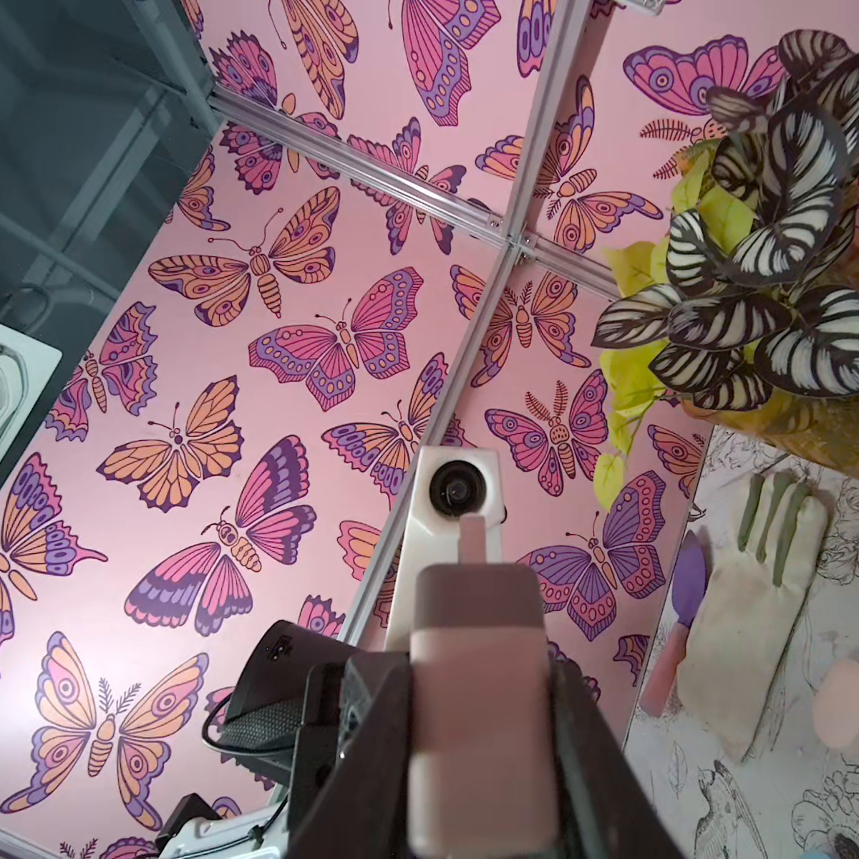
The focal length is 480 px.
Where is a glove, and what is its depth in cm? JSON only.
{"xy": [777, 517], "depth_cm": 48.4}
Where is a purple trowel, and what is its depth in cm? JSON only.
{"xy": [691, 570], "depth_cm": 60.2}
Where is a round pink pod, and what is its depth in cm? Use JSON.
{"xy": [858, 696], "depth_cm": 32.9}
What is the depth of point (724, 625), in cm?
50.4
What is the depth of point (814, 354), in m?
0.264
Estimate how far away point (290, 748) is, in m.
0.218
